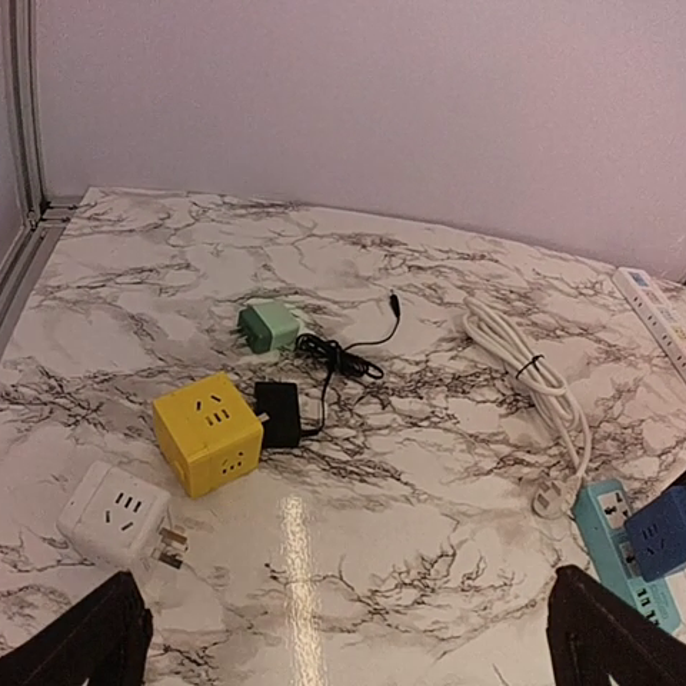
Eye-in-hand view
Question: If the image centre were the origin and the x-axis pointed left, would the yellow cube socket's x value be positive or negative?
Answer: Positive

Question: After the wrist spins the camera 180 degrees about its viewing axis, where does the yellow cube socket appear, left or right?
Answer: Right

